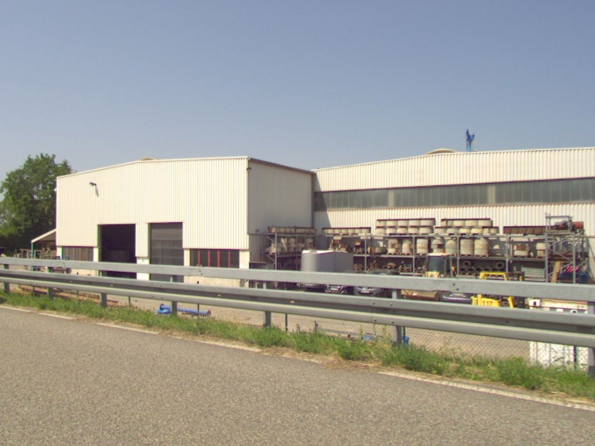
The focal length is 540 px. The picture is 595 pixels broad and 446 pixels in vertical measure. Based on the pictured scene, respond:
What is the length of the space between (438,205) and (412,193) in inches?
77.0

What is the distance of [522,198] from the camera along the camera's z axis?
3541 cm

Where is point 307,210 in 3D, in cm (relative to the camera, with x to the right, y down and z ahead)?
(65, -92, 4160)

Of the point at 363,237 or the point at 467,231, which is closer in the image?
the point at 467,231

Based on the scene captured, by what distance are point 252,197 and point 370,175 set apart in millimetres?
9744

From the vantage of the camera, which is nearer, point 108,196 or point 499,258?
point 499,258

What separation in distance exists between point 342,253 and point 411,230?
4.88 m

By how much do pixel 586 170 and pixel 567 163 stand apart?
1.03 metres

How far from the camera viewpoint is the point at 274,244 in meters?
35.0

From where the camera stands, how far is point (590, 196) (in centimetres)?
3373

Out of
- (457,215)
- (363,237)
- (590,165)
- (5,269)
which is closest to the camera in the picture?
(5,269)

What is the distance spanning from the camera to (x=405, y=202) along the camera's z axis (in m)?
38.9

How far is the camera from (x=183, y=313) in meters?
19.5

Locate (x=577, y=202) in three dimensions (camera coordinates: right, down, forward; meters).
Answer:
(16.10, -1.15, 33.94)

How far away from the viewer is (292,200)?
39.7 m

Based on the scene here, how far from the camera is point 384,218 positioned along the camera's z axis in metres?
39.6

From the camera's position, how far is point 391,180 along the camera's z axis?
39.4 meters

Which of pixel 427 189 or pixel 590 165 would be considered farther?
pixel 427 189

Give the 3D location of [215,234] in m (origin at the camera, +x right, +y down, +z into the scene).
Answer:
(-5.59, 0.77, 35.69)

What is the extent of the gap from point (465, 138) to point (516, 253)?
4450 centimetres

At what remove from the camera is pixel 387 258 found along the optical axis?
3923 centimetres

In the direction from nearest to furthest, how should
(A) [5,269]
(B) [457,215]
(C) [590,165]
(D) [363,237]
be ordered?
(A) [5,269]
(C) [590,165]
(B) [457,215]
(D) [363,237]

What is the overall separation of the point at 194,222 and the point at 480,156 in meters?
19.3
